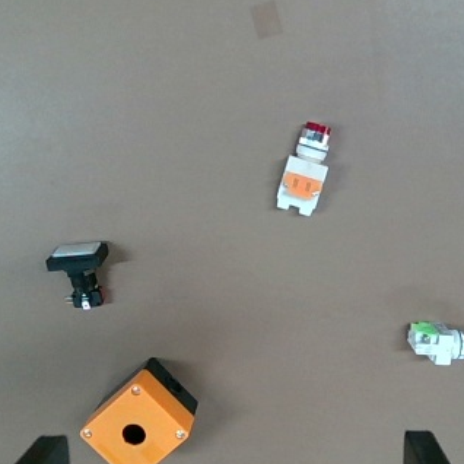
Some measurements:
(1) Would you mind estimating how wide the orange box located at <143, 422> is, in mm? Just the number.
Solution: 94
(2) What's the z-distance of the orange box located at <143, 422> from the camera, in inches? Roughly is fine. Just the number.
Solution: 20
